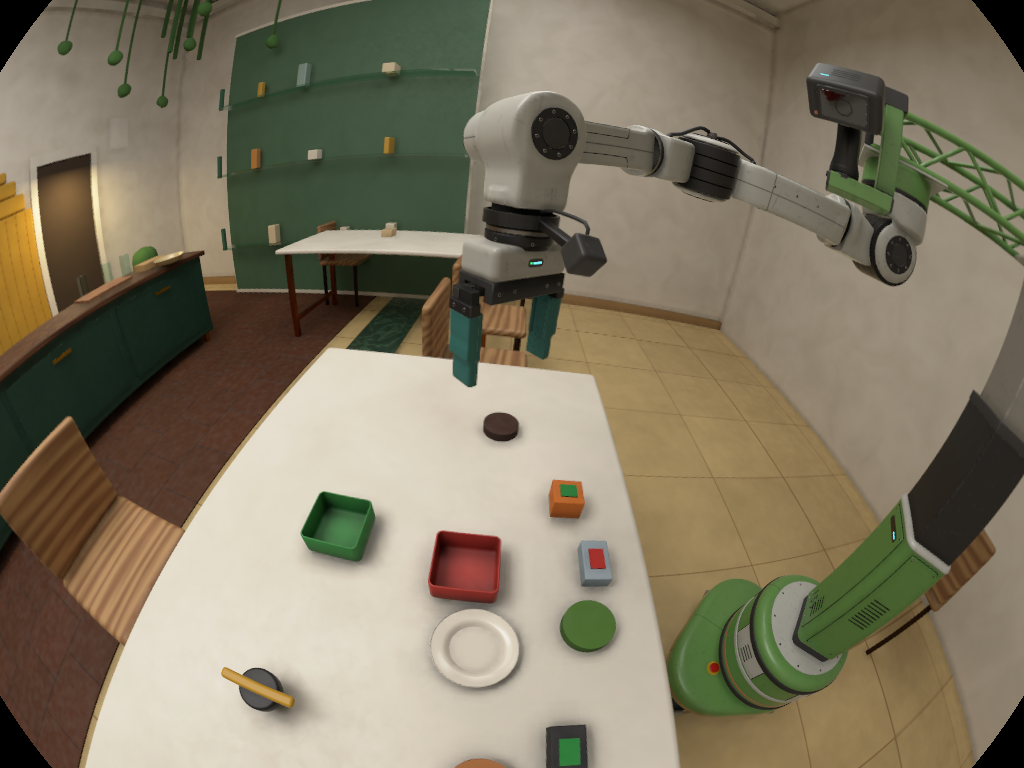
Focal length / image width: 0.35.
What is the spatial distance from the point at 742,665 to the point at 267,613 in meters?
1.09

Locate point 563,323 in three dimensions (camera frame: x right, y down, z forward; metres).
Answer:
(0.494, -0.581, 3.412)

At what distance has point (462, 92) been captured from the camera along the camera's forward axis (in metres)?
2.44

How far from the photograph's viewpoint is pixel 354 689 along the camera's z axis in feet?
1.04

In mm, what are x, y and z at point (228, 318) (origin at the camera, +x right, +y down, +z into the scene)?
(-2872, -664, 2833)

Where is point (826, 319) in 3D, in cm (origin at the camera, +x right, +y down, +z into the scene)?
(266.0, -54.5, 220.6)

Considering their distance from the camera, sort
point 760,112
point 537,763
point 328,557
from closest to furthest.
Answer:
point 537,763, point 328,557, point 760,112

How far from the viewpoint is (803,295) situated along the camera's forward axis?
2493mm

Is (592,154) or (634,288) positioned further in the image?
(634,288)

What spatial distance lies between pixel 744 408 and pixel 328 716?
9.980ft

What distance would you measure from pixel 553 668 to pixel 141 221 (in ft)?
19.00

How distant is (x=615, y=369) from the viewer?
274.4 cm

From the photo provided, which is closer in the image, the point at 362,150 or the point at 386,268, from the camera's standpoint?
the point at 362,150

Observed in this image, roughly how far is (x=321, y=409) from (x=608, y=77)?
388.1 cm

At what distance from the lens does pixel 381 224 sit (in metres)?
3.11

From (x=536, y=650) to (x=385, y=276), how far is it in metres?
3.58

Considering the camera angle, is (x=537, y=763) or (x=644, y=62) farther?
(x=644, y=62)

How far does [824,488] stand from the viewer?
1.73m

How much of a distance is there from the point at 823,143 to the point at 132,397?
20.202 ft

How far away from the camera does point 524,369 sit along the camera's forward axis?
3.456ft

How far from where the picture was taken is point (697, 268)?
3657mm

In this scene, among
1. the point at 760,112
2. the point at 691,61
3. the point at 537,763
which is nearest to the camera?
the point at 537,763

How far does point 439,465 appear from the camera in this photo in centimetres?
69.6
